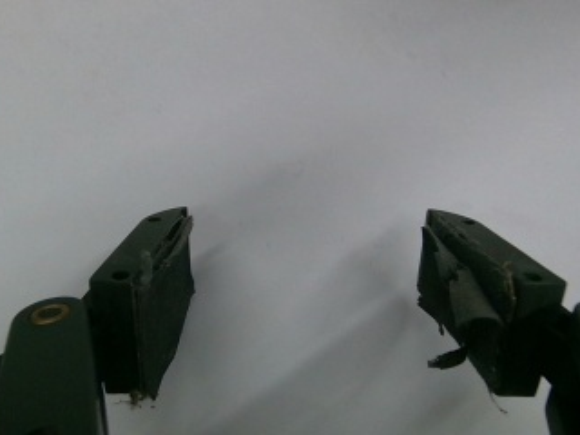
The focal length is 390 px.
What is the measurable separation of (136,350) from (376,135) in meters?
0.104

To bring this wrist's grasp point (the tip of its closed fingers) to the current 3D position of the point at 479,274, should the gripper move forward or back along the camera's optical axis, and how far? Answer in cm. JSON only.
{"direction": "back", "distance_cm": 3.6}

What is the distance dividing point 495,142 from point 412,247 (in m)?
0.056

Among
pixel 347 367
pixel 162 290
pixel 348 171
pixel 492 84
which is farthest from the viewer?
pixel 492 84

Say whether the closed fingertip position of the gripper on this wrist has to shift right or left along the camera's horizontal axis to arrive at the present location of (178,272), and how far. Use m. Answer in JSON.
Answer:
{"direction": "left", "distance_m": 0.028}

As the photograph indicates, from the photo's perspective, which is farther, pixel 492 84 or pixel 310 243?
pixel 492 84

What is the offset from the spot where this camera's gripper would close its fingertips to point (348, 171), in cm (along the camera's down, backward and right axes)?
(-2.3, -1.6, 1.4)

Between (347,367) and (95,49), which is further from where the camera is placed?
(95,49)

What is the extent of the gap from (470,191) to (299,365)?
0.080 metres

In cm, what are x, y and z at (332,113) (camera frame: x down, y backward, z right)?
(-3.7, -13.9, 1.5)

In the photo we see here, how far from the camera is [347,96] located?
14.3cm

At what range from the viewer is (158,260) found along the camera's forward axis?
76 mm

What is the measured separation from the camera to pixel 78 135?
0.124m

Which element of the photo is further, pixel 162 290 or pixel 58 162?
pixel 58 162

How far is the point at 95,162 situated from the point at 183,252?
0.057 metres

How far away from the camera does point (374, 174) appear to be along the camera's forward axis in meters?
0.130

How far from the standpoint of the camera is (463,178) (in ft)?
0.439

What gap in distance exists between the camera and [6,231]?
4.30 inches

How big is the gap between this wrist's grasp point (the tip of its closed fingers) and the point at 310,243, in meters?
0.003

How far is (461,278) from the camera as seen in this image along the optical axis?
79 millimetres

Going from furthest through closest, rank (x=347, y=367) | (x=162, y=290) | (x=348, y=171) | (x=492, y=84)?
1. (x=492, y=84)
2. (x=348, y=171)
3. (x=347, y=367)
4. (x=162, y=290)

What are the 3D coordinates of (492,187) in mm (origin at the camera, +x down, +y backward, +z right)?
(-10, -134, 67)

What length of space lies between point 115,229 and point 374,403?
0.085m

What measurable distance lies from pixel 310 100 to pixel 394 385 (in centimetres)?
9.5

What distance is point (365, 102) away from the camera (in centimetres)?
14.3

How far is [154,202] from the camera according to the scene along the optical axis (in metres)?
0.117

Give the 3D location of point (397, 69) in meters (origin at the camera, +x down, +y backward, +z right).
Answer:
(-0.057, -0.153, 0.041)
